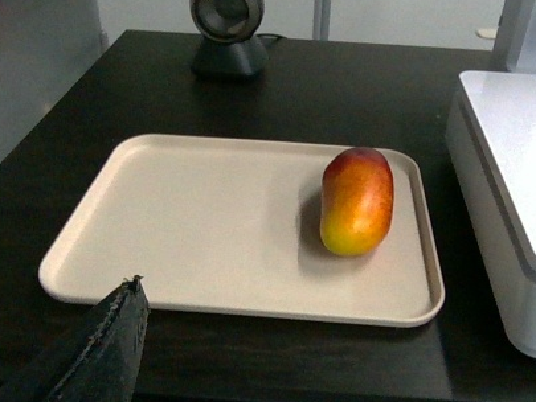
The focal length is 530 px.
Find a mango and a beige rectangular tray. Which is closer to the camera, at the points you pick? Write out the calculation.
Mango: pixel (357, 187), depth ~ 42.0 cm
Beige rectangular tray: pixel (211, 217), depth ~ 46.6 cm
Comparison: 42.0 < 46.6
Closer to the camera: mango
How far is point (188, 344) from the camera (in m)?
0.36
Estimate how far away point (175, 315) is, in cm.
38.0
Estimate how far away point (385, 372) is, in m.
0.35
